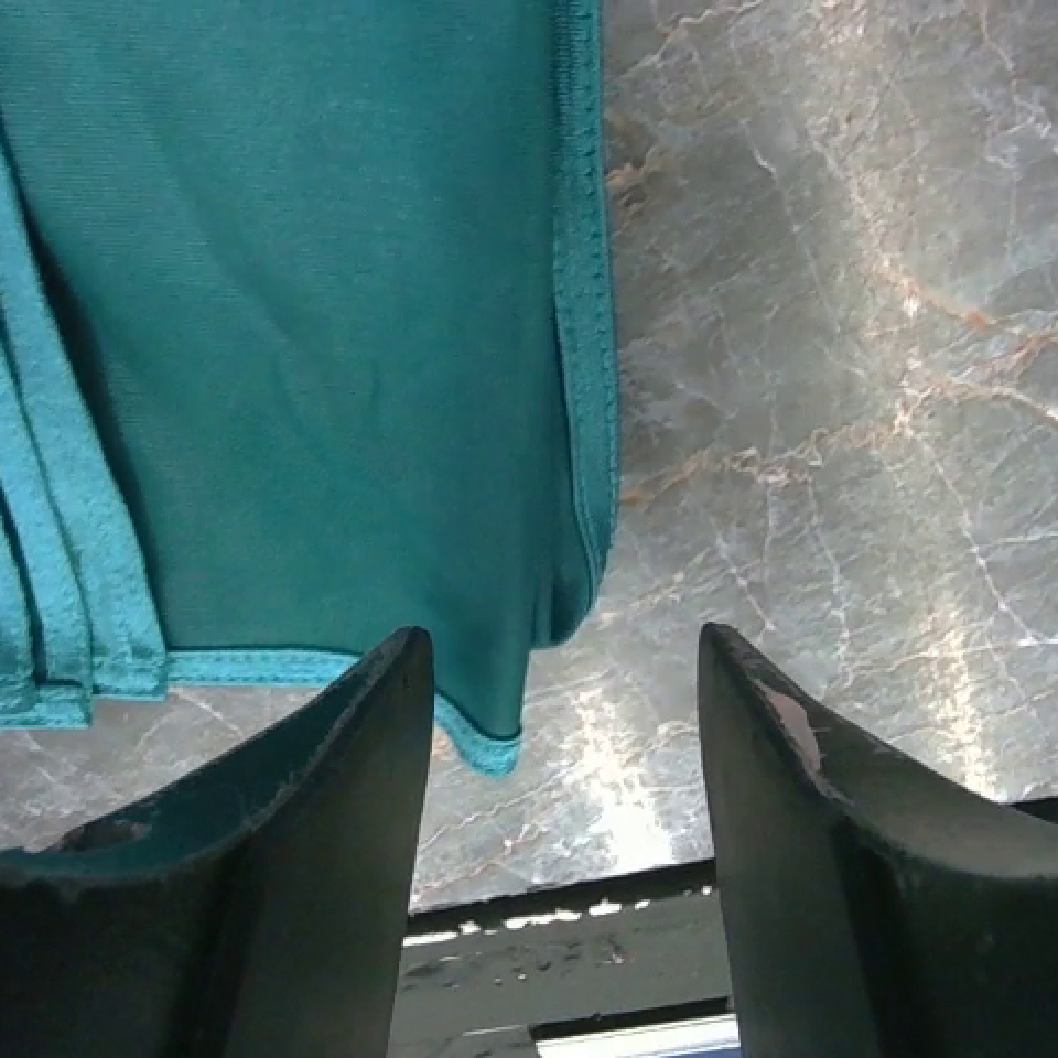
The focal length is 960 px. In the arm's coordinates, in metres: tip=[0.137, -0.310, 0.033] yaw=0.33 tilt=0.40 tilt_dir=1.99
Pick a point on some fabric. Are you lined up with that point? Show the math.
Fabric: pixel (120, 351)
Where the gripper would land: (565, 581)
Error right in the image: about -0.069 m
Error up in the image: about 0.042 m
Image right, in the arm's axes = (cos(yaw), sin(yaw)) = (cos(0.33), sin(0.33)) = (0.946, 0.324)
Image up, in the arm's axes = (-sin(yaw), cos(yaw)) = (-0.324, 0.946)
Move = error right * image right + error up * image up = -0.069 * (0.946, 0.324) + 0.042 * (-0.324, 0.946) = (-0.079, 0.017) m
Target = tip + move = (0.137, -0.310) + (-0.079, 0.017) = (0.058, -0.293) m
Distance to move = sqrt((-0.079)^2 + 0.017^2) = 0.081 m
Lined up (within 0.02 m)? 0.081 >= 0.02, so no
